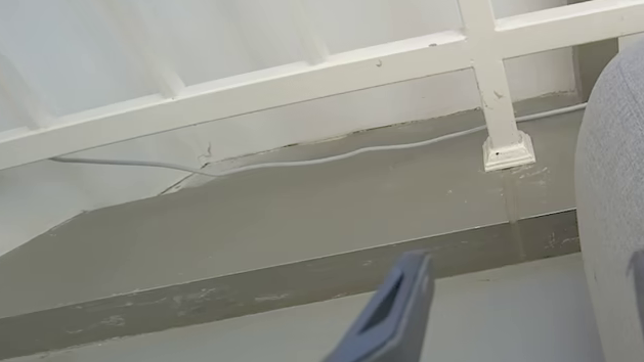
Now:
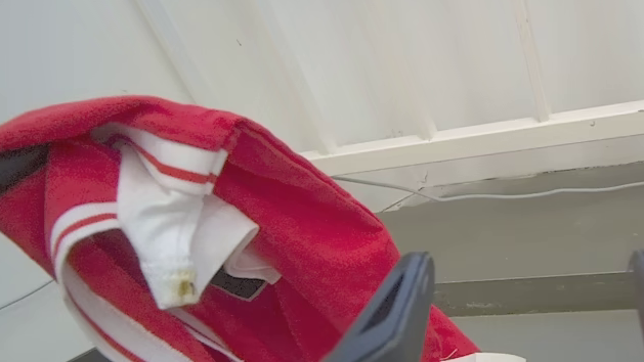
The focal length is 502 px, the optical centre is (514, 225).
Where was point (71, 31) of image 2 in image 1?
out of view
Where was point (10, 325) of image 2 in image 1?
out of view
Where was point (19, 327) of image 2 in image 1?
out of view
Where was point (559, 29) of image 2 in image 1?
out of view
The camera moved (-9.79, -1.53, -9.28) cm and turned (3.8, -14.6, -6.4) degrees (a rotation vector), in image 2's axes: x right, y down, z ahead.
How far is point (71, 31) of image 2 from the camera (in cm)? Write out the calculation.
In image 1: out of view, so can't triangulate
Estimated depth: about 74.2 cm
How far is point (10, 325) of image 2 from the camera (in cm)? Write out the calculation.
In image 1: out of view, so can't triangulate
Estimated depth: about 83.5 cm
